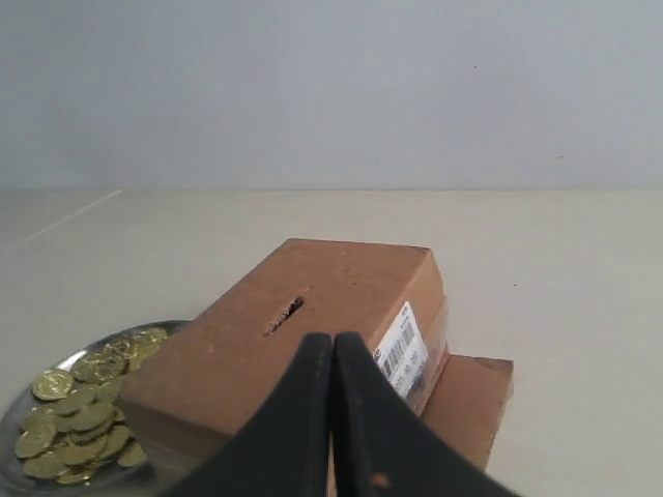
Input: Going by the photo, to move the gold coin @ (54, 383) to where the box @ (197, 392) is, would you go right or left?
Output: right
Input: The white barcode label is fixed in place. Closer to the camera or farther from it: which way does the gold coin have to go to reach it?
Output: closer
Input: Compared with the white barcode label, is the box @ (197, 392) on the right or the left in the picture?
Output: left
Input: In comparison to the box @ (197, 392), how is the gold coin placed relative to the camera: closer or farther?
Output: farther
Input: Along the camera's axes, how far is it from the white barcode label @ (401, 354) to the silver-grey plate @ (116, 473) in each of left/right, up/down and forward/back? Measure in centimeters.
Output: left by 20.0 / down by 9.8 / forward by 5.1
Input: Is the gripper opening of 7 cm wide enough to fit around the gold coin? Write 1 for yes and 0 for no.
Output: 1
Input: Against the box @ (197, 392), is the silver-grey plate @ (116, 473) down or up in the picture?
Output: down
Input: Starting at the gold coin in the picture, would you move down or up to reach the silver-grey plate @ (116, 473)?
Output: down
